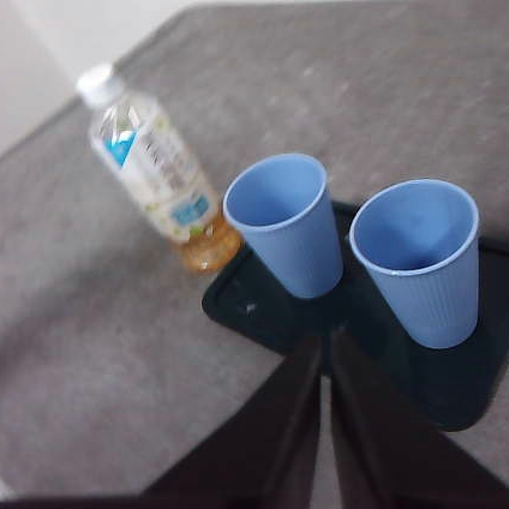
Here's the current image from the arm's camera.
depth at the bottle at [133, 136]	417 mm
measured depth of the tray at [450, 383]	375 mm
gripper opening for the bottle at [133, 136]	60 mm
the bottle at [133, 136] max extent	205 mm
